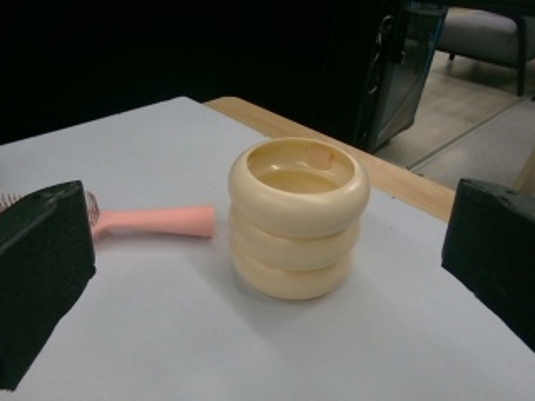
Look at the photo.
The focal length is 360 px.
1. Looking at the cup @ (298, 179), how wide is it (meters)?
About 0.094 meters
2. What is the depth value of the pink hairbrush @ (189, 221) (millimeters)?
About 327 millimeters
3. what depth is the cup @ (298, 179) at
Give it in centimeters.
About 31.6 centimeters
